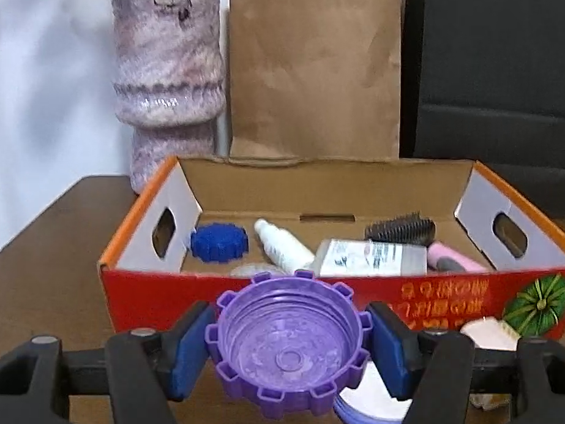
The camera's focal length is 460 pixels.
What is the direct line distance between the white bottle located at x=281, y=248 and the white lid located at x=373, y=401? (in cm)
about 16.1 centimetres
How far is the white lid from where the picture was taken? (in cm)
about 25.0 centimetres
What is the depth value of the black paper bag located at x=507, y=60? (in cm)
about 45.3 centimetres
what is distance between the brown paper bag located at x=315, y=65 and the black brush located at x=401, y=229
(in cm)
about 21.4 centimetres
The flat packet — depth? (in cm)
about 32.4 centimetres
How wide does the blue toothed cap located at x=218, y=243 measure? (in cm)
about 5.2 centimetres
